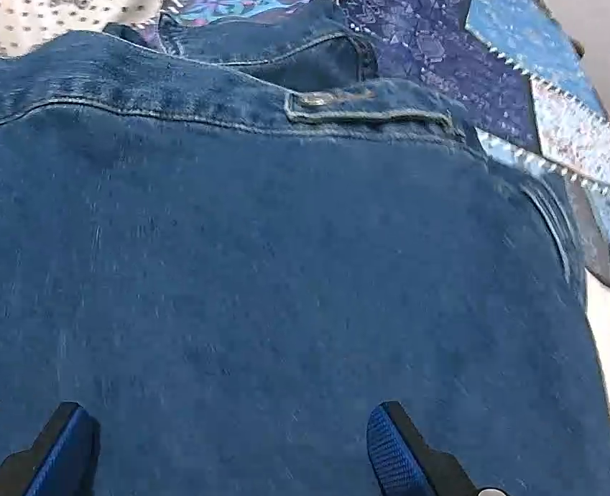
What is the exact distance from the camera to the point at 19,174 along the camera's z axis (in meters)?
0.14

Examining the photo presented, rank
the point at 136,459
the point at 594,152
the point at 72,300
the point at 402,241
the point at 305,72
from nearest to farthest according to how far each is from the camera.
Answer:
the point at 136,459, the point at 72,300, the point at 402,241, the point at 305,72, the point at 594,152

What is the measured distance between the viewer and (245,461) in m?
0.10

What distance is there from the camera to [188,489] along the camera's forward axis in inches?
3.72

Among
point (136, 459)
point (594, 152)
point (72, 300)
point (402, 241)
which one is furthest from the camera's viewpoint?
point (594, 152)

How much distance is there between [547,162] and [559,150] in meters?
0.03

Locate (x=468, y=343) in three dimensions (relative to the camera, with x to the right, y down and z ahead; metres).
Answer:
(0.050, 0.027, 0.127)

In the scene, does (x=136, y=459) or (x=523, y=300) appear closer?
(x=136, y=459)

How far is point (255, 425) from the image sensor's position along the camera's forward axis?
10.7 centimetres

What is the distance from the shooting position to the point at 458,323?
13.0 cm

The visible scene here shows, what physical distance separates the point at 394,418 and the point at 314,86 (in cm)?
15.8

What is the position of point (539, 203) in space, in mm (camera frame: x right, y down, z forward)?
(101, -21, 171)

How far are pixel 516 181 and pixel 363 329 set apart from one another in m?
0.11

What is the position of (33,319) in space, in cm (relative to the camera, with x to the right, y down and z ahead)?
(-8.2, 2.0, 11.5)

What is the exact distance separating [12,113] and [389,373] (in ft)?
0.55

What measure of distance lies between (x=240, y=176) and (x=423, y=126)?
8.5cm

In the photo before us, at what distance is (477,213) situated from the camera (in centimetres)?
15.7

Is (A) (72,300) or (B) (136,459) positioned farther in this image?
(A) (72,300)

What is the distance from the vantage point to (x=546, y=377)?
11.9 centimetres

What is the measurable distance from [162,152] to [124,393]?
0.287 feet

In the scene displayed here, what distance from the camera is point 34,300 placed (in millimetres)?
118

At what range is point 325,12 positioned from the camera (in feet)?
0.72

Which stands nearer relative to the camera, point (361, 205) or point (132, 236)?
point (132, 236)
